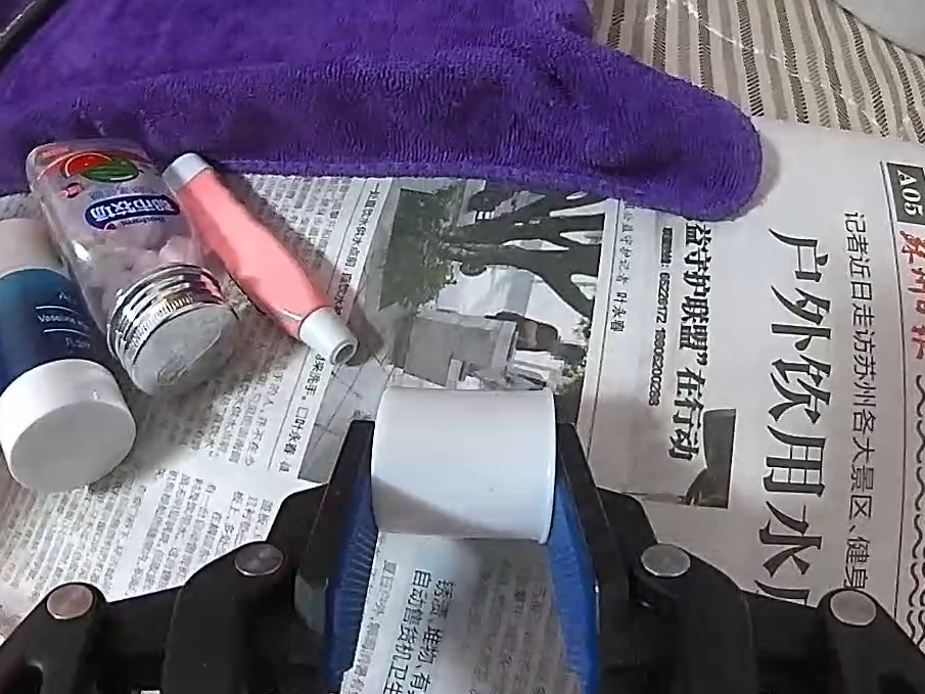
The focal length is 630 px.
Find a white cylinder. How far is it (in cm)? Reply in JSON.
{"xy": [462, 464], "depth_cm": 9.9}
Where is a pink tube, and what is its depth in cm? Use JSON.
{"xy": [270, 275], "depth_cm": 15.1}
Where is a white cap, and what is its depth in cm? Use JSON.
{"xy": [65, 427], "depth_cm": 12.0}
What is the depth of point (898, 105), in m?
0.173
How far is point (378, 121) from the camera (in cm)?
15.6
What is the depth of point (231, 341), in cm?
14.9
